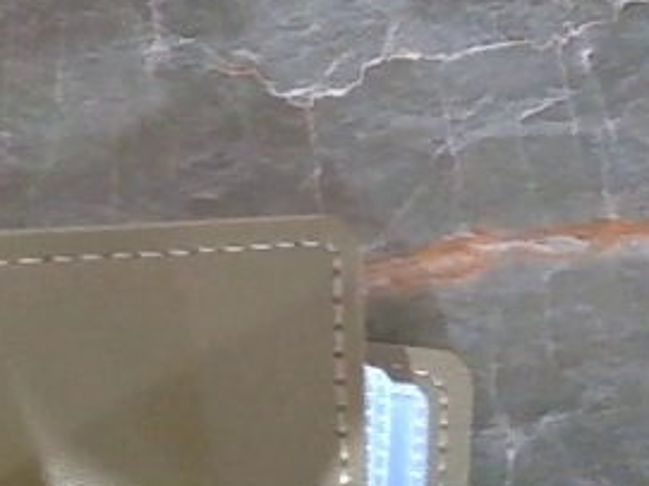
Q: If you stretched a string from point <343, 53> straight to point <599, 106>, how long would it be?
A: roughly 3.6 cm
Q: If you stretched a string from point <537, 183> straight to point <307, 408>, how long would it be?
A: roughly 5.5 cm
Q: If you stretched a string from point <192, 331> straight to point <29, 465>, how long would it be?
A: roughly 2.0 cm
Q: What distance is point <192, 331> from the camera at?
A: roughly 9.0 cm
